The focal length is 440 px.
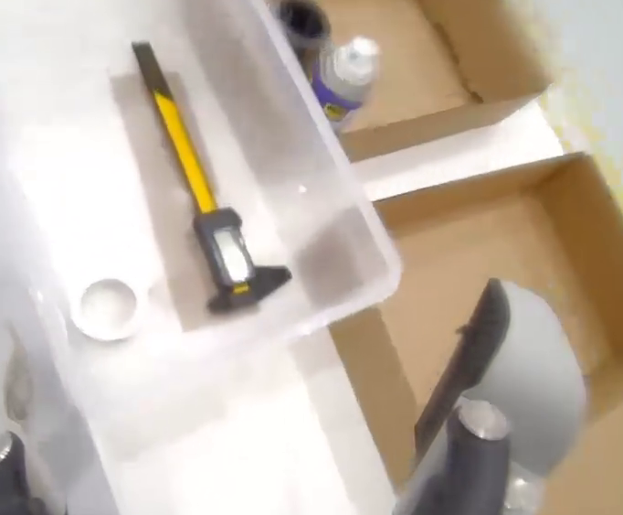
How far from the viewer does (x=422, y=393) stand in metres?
0.367

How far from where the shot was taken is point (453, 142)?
0.503 metres

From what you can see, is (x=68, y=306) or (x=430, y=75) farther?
(x=430, y=75)

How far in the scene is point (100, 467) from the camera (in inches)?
9.61

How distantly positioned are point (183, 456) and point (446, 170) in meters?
0.375

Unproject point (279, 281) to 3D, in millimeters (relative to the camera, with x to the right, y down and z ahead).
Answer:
(-26, 19, 335)

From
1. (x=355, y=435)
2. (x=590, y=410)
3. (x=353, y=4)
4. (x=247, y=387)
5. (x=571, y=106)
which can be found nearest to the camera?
(x=247, y=387)

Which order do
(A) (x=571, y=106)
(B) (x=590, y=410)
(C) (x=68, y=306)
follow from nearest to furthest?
(C) (x=68, y=306) < (B) (x=590, y=410) < (A) (x=571, y=106)

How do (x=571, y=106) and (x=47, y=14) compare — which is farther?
(x=571, y=106)

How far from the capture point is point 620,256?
18.65 inches

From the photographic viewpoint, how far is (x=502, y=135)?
1.790 feet

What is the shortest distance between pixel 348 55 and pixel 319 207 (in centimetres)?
10.0

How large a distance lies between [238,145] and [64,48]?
6.22 inches

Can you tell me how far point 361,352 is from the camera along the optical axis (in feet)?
1.065

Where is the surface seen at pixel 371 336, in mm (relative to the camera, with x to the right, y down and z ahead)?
(40, 56, 310)

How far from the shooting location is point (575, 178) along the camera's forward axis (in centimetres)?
48.9

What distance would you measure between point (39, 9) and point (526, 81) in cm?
46.1

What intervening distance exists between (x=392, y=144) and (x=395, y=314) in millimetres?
160

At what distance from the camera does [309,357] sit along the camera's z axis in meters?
0.336

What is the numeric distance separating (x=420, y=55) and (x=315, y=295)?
1.079 feet

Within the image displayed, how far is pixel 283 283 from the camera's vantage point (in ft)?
1.101

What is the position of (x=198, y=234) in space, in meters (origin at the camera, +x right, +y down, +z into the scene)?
(-0.084, -0.016, 0.318)

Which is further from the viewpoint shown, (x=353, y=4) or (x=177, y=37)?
(x=353, y=4)
